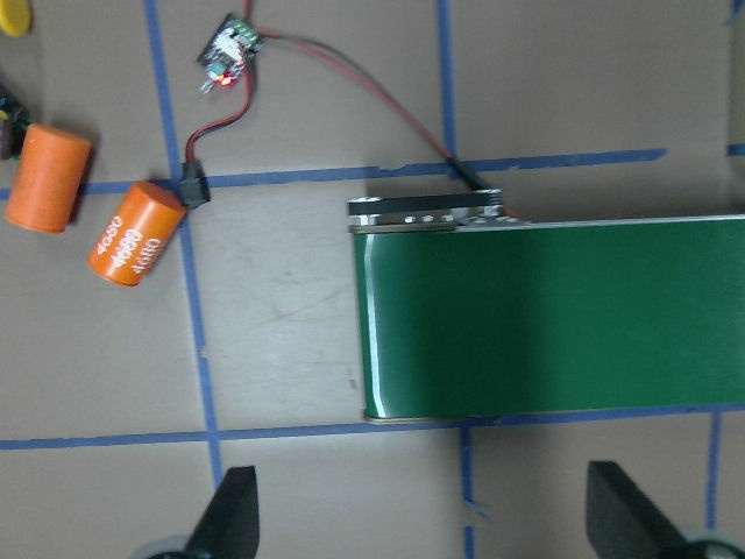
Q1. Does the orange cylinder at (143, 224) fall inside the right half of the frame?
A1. no

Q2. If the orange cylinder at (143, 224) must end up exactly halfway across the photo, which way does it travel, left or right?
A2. right

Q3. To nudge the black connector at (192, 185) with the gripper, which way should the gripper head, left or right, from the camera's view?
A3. left

